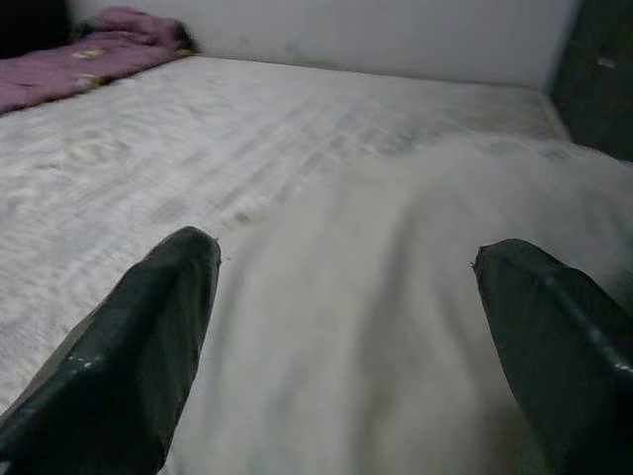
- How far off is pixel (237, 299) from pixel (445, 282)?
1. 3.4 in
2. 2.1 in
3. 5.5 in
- 3
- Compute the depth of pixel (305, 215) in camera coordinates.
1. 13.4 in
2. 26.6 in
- 1
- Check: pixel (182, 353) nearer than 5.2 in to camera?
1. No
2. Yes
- 2
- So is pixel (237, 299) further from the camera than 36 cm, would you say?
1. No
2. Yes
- 1
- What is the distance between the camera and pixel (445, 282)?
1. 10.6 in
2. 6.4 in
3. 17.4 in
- 1
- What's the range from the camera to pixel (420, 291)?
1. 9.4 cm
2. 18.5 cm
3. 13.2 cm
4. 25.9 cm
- 4
